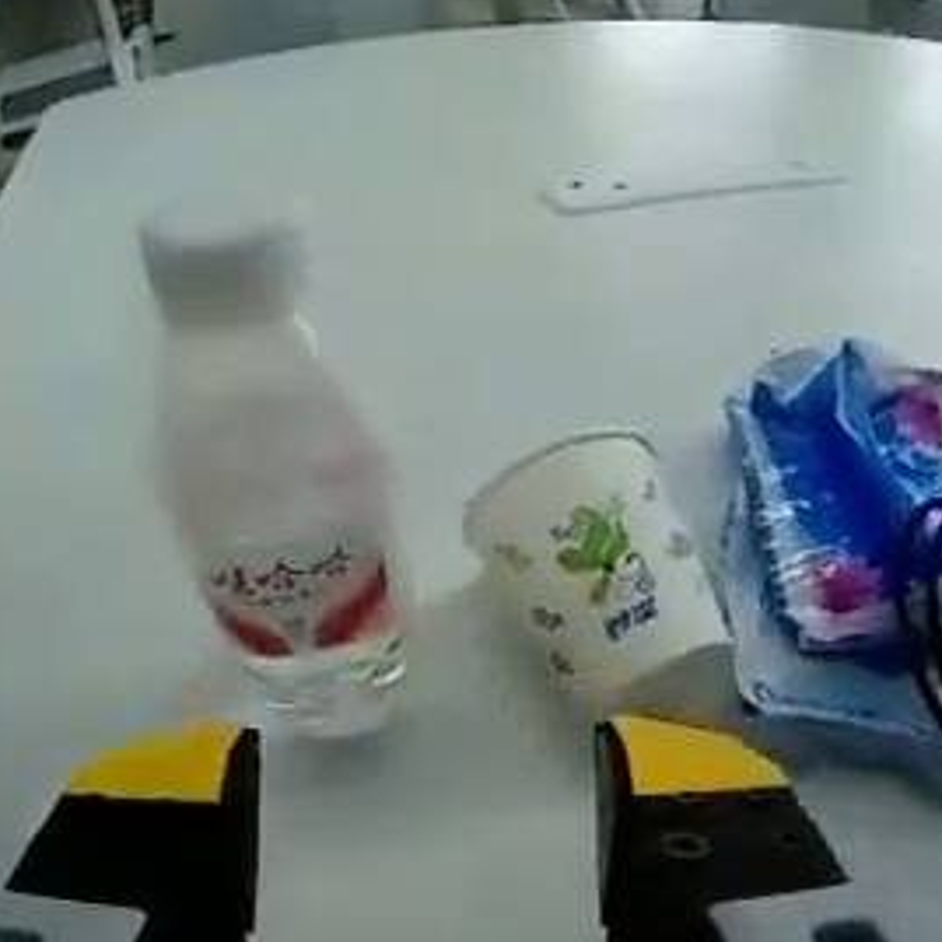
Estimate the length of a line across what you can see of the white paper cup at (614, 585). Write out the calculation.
True span ≈ 5.8 cm
Endpoints: (522, 627), (695, 550)
Apparent span = √((695 - 522)² + (627 - 550)²) = 189 px
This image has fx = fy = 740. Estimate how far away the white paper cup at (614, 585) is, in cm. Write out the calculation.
Depth = focal length · true span / apparent span = 740 · 5.8 / 189 = 22.7 cm
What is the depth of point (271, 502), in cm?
15.0
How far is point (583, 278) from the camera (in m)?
0.439
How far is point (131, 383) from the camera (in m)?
0.380
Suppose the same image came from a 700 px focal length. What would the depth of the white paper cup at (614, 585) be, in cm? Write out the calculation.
Depth = focal length · true span / apparent span = 700 · 5.8 / 189 = 21.5 cm
